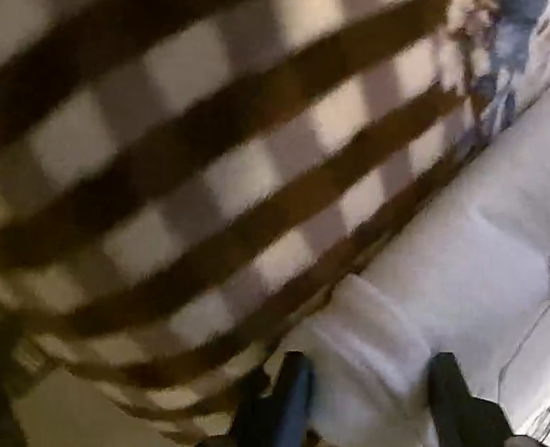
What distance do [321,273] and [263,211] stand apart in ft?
0.102

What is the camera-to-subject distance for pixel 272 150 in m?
0.101

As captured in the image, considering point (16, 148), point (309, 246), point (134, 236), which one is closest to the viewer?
point (16, 148)

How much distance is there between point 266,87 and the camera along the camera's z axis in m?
0.093

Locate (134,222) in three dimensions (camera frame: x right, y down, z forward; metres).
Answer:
(-0.030, 0.000, 0.090)

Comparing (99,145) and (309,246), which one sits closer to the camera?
(99,145)

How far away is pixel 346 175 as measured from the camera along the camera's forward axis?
11.7cm

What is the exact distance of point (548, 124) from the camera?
146 millimetres

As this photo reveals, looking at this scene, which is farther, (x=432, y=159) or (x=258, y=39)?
(x=432, y=159)

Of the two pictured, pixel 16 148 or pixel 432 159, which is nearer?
pixel 16 148

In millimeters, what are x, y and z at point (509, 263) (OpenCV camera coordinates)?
(79, 13, 132)

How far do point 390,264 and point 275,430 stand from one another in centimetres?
6.3

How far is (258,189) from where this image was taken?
0.103 m

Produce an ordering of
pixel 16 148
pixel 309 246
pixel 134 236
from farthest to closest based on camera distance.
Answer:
1. pixel 309 246
2. pixel 134 236
3. pixel 16 148

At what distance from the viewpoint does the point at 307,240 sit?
11.8 centimetres

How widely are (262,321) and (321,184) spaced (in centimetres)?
4.1

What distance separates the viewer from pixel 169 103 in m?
0.083

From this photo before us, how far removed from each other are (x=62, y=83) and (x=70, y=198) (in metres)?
0.022

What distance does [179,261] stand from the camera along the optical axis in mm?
100

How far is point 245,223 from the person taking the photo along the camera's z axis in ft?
0.346

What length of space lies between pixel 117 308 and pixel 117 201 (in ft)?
0.086

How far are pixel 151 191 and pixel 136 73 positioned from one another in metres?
0.025

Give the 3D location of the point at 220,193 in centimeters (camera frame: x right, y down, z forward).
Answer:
(-1.3, -0.7, 9.8)
